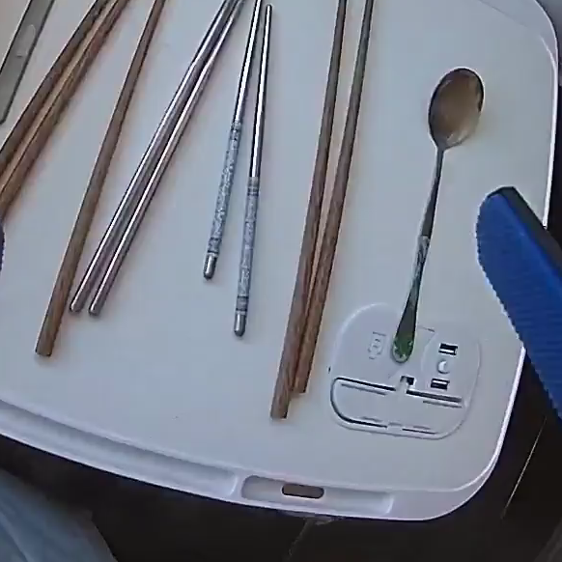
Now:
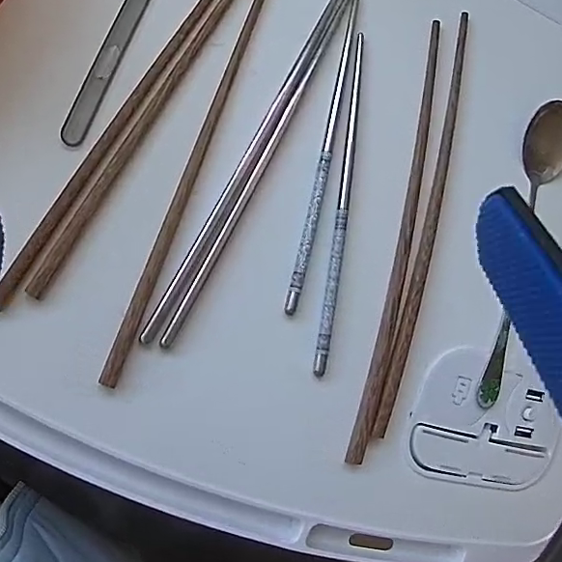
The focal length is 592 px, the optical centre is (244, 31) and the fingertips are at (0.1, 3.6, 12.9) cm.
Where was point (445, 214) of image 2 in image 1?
[355, 179]
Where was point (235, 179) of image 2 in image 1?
[151, 148]
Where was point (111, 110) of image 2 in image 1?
[31, 87]
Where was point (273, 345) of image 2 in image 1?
[194, 308]
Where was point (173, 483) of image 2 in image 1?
[112, 443]
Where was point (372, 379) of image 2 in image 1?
[290, 337]
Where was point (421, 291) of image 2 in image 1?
[333, 252]
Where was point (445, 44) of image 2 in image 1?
[352, 14]
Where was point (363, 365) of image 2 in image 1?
[281, 324]
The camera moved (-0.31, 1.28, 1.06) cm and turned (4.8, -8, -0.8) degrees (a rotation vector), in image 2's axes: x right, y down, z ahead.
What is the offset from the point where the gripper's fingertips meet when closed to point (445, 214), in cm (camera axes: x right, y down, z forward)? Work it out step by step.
Match in image 1: (355, 179)
Lens distortion: too large to triangulate
Depth ≈ 28.9 cm
Right of the camera ≈ 10.6 cm
Down from the camera ≈ 9.7 cm
Offset = (right, down, depth) − fingertips = (10.6, 9.7, 28.9) − (0.1, 3.6, 12.9) = (10.5, 6.1, 16.0) cm
Would closing now pinch that exact spot? no
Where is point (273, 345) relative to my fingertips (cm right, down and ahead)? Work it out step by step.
Match in image 1: (194, 308)
Lens distortion: too large to triangulate
Depth ≈ 24.1 cm
Right of the camera ≈ 1.3 cm
Down from the camera ≈ 14.2 cm
Offset = (right, down, depth) − fingertips = (1.3, 14.2, 24.1) − (0.1, 3.6, 12.9) = (1.2, 10.6, 11.2) cm
Would closing now pinch that exact spot? no
